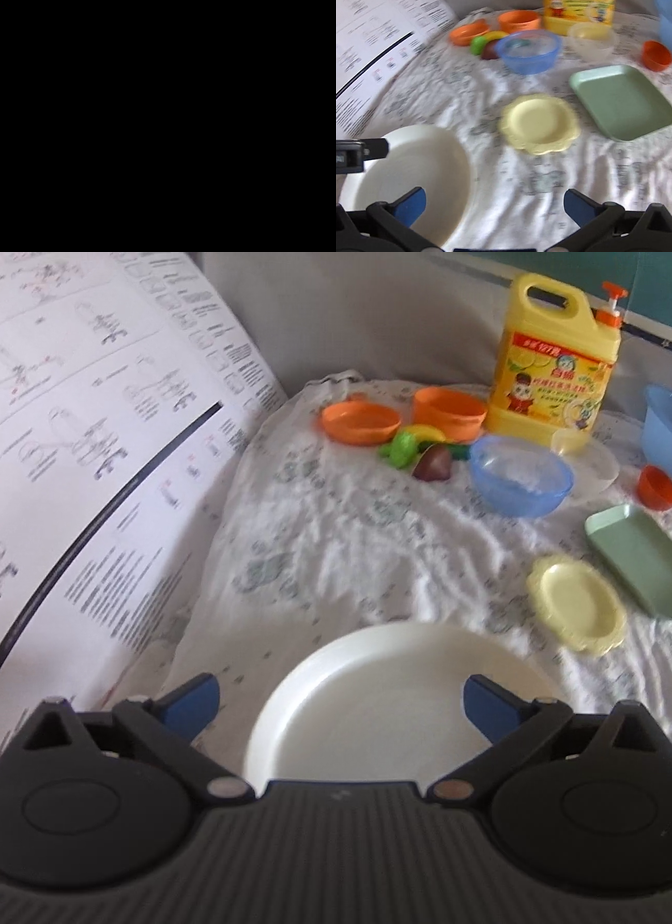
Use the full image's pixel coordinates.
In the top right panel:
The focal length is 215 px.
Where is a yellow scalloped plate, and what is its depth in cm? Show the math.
Location: (539, 124)
Edge pixels: (499, 131), (577, 116)
Size in pixels = sqrt((577 - 499)^2 + (131 - 116)^2) = 79 px
Actual size: about 10.2 cm
Distance = focal length * actual size / size in pixels = 215 * 10.2 / 79 = 27.8 cm
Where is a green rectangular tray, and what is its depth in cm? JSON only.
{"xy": [622, 101], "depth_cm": 27.2}
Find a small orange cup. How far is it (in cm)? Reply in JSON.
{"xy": [656, 55], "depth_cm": 29.9}
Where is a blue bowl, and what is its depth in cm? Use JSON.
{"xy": [529, 50], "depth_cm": 37.3}
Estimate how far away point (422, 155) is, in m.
0.262
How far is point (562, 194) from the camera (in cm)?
20.7
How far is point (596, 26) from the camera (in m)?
0.350
